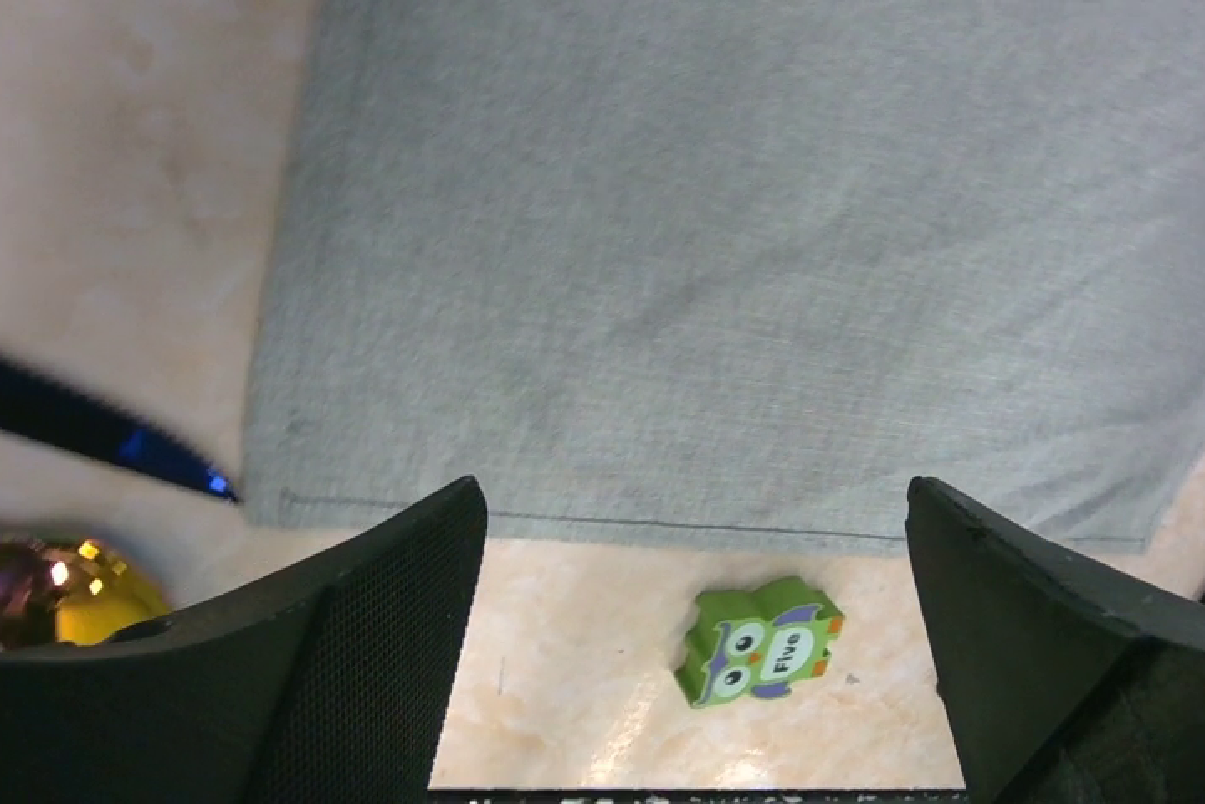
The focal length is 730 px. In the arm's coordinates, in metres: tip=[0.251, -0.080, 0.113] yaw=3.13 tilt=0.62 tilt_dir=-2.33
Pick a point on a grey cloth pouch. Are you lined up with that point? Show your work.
Grey cloth pouch: pixel (735, 260)
Going straight down, the gripper lands at: (560, 344)
Error right in the picture ≈ 0.062 m
Error up in the picture ≈ 0.022 m
Picture right, in the arm's axes = (cos(yaw), sin(yaw)) = (cos(3.13), sin(3.13)) = (-1.000, 0.012)
Picture up, in the arm's axes = (-sin(yaw), cos(yaw)) = (-0.012, -1.000)
Move = error right · picture right + error up · picture up = 0.062 · (-1.000, 0.012) + 0.022 · (-0.012, -1.000) = (-0.062, -0.021) m
New position = tip + move = (0.251, -0.080) + (-0.062, -0.021) = (0.189, -0.101) m
Length of the move = √((-0.062)² + (-0.021)²) = 0.065 m
Lined up (within 0.02 m)? 0.065 ≥ 0.02, so no
